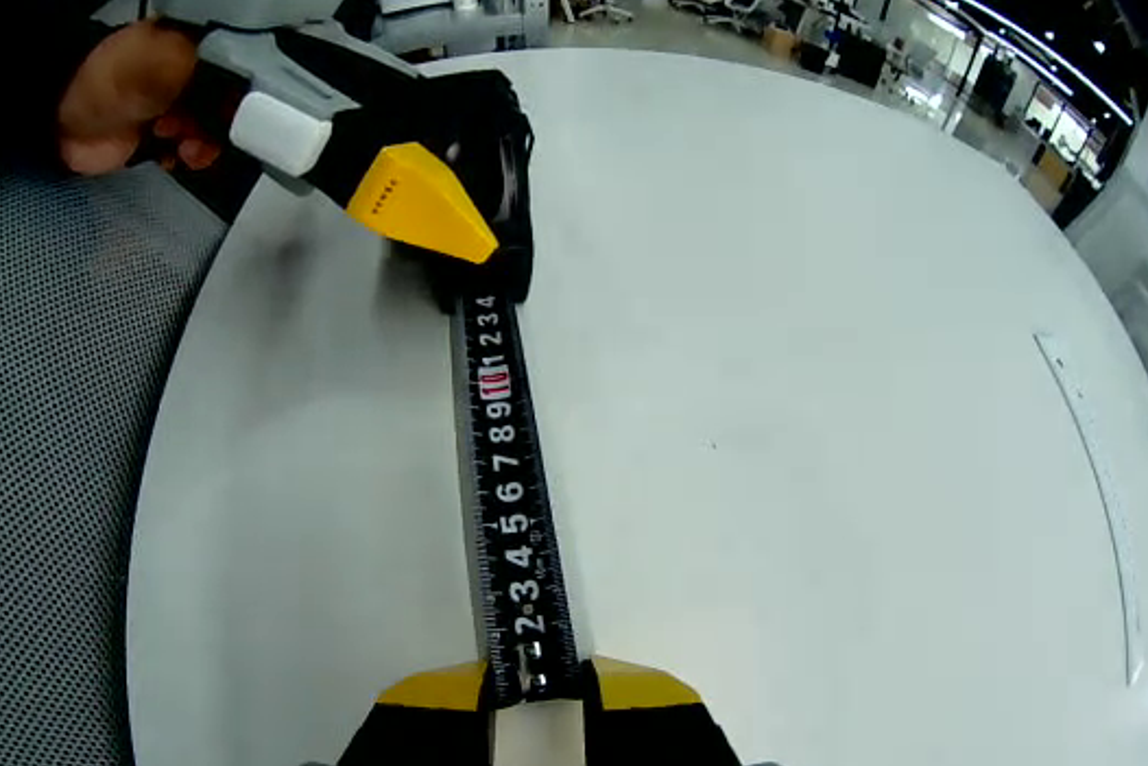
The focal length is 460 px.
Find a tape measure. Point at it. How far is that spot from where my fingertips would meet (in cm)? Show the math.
Where the fingertips would meet: pixel (541, 655), depth ~ 12.5 cm
Tape measure: pixel (511, 535), depth ~ 12.4 cm
Ahead = object depth - fingertip depth = 12.4 - 12.5 = -0.1 cm
Right of the fingertips ~ -0.8 cm
Down from the fingertips ~ -3.7 cm
Straight-line distance = sqrt(ahead**2 + right**2 + down**2) = sqrt((-0.1)**2 + (-0.8)**2 + (-3.7)**2) = 3.8 cm
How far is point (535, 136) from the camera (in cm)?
26.0
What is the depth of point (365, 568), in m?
0.14
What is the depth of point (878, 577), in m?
0.13
